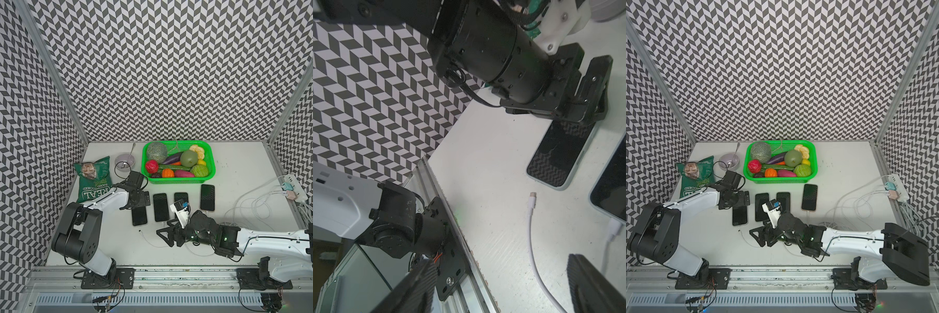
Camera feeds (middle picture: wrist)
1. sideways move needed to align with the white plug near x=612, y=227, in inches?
right: 5.4in
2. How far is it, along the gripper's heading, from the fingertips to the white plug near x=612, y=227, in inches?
3.1in
